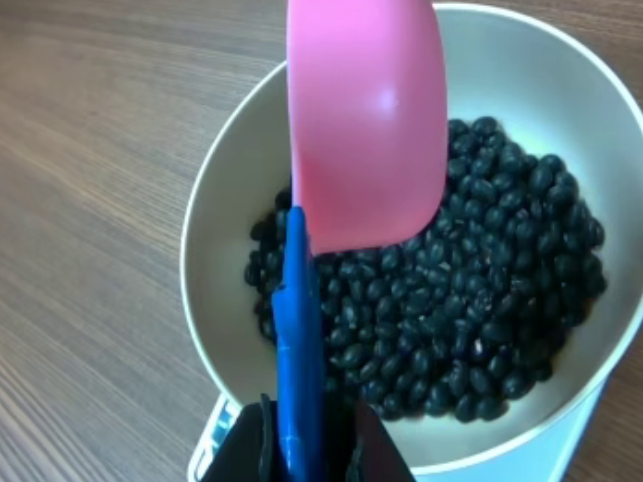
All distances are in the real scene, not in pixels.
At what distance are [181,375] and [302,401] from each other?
10.91 inches

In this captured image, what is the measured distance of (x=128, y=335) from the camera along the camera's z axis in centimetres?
36.6

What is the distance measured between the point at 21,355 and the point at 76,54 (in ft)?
0.81

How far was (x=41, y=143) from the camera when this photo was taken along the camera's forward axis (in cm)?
46.6

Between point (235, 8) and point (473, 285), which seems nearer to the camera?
point (473, 285)

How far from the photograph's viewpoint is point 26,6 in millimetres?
544

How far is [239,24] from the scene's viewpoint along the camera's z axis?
41.2cm

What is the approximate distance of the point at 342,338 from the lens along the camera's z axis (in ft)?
0.80

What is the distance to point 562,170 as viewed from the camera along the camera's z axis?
0.770ft

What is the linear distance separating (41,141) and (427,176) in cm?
42.3

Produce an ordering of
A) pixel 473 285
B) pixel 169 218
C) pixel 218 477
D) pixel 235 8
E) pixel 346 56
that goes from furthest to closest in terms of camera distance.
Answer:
pixel 235 8 > pixel 169 218 > pixel 473 285 > pixel 346 56 > pixel 218 477

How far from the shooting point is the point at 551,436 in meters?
0.23

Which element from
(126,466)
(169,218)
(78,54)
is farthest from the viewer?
(78,54)

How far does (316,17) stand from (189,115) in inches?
11.75

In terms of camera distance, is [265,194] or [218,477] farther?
[265,194]

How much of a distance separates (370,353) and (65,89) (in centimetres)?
36.6

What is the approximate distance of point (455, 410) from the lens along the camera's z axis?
22.0 cm

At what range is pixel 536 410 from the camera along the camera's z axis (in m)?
0.20

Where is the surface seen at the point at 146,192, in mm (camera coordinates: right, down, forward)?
(-117, -32, 397)

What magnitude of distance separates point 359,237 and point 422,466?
0.257ft

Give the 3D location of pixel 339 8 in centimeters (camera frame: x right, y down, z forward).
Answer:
(0.4, -4.8, 12.2)

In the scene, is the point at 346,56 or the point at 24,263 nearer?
the point at 346,56

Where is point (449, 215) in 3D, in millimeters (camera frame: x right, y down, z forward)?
(53, -11, 248)
